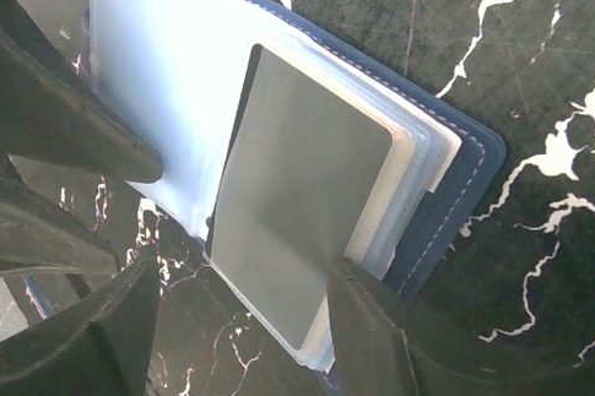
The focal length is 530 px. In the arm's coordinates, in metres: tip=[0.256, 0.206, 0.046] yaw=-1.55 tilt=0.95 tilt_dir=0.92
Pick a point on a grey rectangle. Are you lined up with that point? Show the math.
Grey rectangle: at (308, 147)
Spot straight below the gripper: (294, 245)
Gap right in the picture ~ 0.006 m
Gap up in the picture ~ 0.032 m
Picture right, in the arm's axes = (cos(yaw), sin(yaw)) = (cos(-1.55), sin(-1.55)) = (0.021, -1.000)
Picture up, in the arm's axes = (-sin(yaw), cos(yaw)) = (1.000, 0.021)
Move = gap right * picture right + gap up * picture up = 0.006 * (0.021, -1.000) + 0.032 * (1.000, 0.021) = (0.032, -0.005) m
Goal = tip + move = (0.256, 0.206) + (0.032, -0.005) = (0.288, 0.201) m
Distance to move = sqrt(0.032**2 + (-0.005)**2) = 0.032 m
Lined up (within 0.02 m)? 0.032 >= 0.02, so no
